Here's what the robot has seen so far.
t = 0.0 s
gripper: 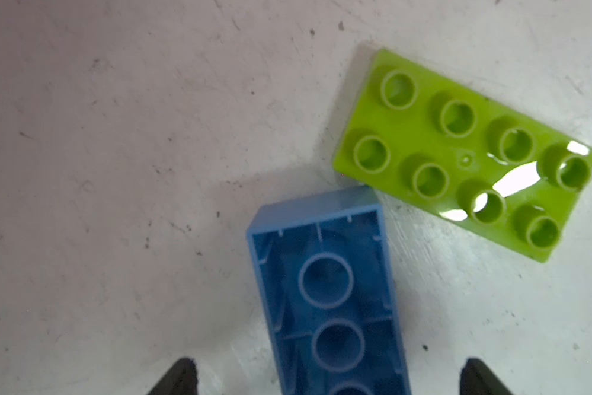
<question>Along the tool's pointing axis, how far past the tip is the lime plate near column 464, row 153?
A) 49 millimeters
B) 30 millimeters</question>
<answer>B) 30 millimeters</answer>
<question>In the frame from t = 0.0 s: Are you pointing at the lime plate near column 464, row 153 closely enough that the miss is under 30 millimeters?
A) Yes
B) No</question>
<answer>B) No</answer>
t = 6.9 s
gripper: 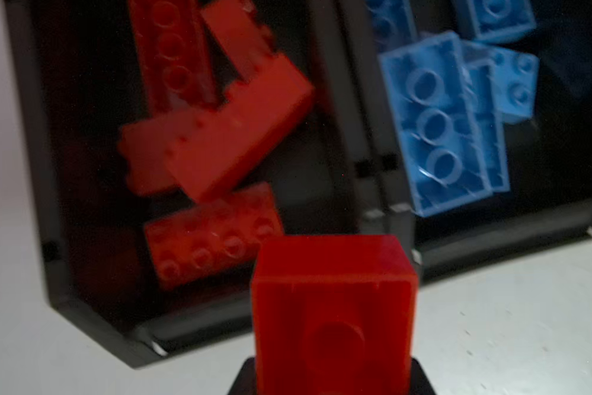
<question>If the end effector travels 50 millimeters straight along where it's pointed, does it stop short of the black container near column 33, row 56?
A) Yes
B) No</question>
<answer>A) Yes</answer>
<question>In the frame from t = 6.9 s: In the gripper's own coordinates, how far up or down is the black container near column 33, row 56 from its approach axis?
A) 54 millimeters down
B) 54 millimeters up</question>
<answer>B) 54 millimeters up</answer>
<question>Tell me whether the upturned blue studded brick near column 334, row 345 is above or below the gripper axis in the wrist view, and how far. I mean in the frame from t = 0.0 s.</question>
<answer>4 millimeters up</answer>
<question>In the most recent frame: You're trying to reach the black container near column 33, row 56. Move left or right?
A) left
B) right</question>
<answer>A) left</answer>
